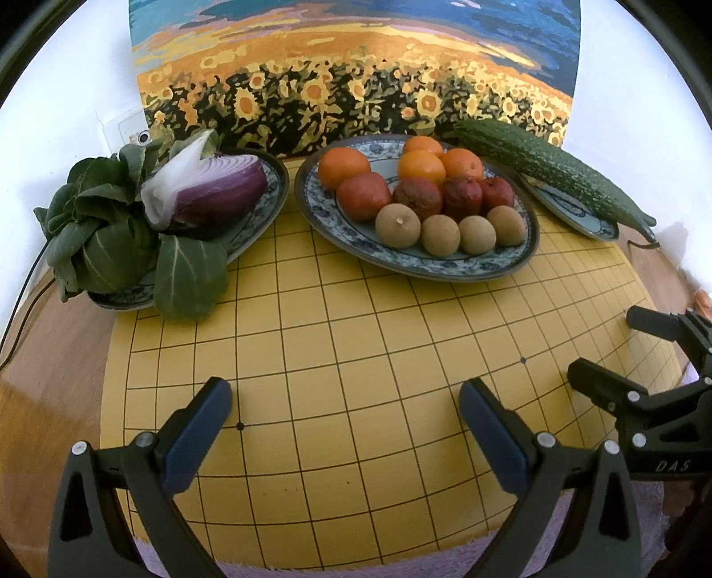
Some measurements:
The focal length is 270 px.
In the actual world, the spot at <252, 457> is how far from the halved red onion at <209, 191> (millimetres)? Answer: 124 millimetres
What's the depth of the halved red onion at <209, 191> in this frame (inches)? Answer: 4.5 inches
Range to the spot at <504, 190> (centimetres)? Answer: 15.0 centimetres
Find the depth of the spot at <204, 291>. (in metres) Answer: 0.120 metres
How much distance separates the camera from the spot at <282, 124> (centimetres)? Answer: 20.7 centimetres
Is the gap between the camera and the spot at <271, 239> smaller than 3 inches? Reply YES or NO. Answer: NO
